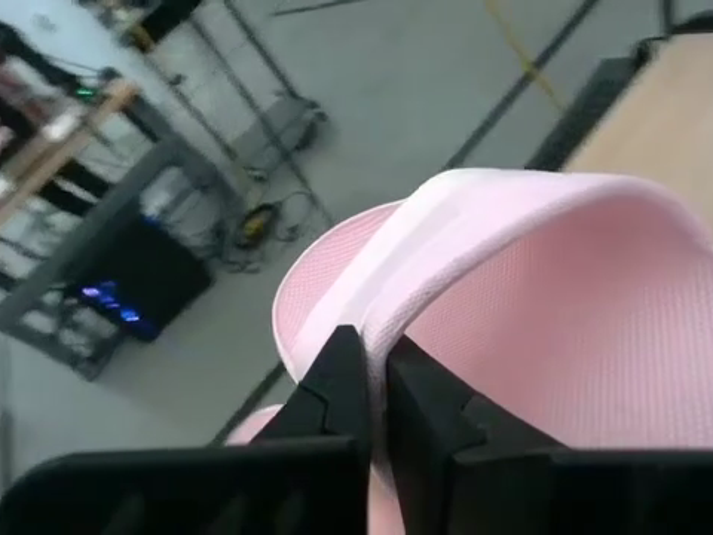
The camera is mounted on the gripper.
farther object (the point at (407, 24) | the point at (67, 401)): the point at (407, 24)
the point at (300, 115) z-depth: 263 centimeters
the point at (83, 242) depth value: 205 centimeters
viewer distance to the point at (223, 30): 289 centimeters
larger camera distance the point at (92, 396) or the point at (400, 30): the point at (400, 30)
